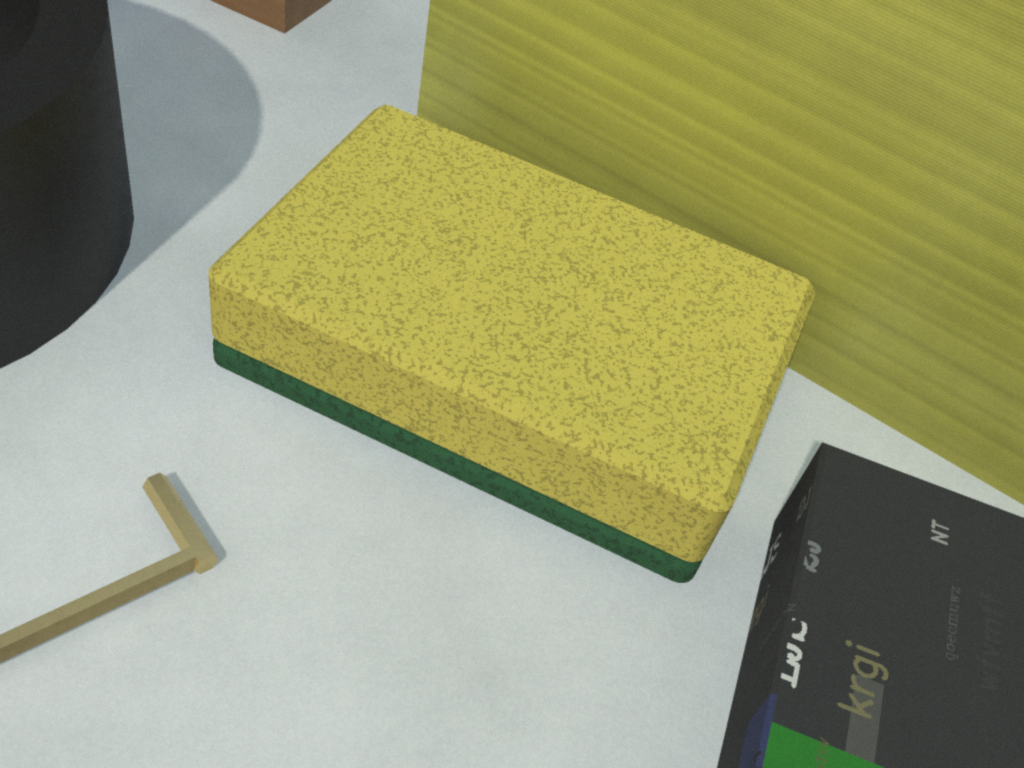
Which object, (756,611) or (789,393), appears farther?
(789,393)

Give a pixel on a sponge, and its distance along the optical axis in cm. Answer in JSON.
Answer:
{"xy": [515, 334], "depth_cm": 19.1}

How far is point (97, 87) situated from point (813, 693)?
0.506 ft

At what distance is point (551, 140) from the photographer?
0.775 ft

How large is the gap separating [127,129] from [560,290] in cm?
11.7

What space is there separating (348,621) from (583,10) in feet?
0.407

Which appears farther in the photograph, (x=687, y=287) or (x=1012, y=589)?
(x=687, y=287)

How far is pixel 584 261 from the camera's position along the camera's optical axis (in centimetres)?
20.7

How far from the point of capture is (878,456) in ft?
0.724

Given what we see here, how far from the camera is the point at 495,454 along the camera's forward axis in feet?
0.620

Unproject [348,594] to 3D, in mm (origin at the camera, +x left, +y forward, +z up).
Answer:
(27, 181, -35)

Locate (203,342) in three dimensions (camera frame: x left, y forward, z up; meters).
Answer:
(0.060, 0.212, 0.008)

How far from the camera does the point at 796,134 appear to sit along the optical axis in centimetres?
20.1

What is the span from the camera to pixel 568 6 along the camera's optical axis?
0.214 m

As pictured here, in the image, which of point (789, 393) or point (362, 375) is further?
point (789, 393)

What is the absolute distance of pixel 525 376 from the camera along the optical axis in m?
0.185

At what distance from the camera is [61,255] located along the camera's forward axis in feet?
0.645

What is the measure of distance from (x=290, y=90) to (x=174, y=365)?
0.309ft
